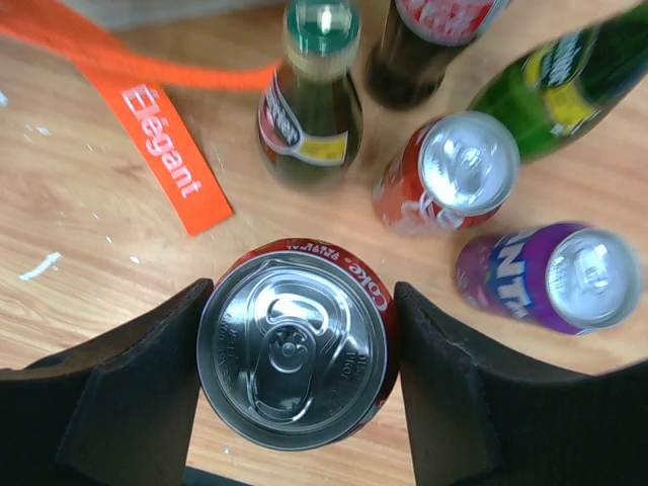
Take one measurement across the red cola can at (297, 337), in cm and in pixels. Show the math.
Real span ≈ 6.0 cm
Edges: (297, 239), (297, 450)
Span in pixels = 450 - 239 = 211 px
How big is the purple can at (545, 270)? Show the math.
Real span ≈ 11.4 cm
Edges: (465, 247), (639, 297)
Span in pixels = √((639 - 465)² + (297 - 247)²) = 181 px
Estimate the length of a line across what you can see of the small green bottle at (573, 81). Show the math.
Real span ≈ 5.2 cm
Edges: (550, 42), (598, 122)
Span in pixels = √((598 - 550)² + (122 - 42)²) = 93 px
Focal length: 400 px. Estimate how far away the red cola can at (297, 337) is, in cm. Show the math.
Depth = focal length · real span / span in pixels = 400 · 6.0 / 211 = 11.4 cm
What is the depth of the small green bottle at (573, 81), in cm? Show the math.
Depth = focal length · real span / span in pixels = 400 · 5.2 / 93 = 22.4 cm
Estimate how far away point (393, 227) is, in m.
0.292
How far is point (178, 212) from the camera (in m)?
0.303
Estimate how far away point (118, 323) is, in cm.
30.2
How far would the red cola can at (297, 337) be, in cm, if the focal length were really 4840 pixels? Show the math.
Depth = focal length · real span / span in pixels = 4840 · 6.0 / 211 = 137.6 cm
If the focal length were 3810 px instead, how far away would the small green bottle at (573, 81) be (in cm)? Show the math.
Depth = focal length · real span / span in pixels = 3810 · 5.2 / 93 = 213.0 cm
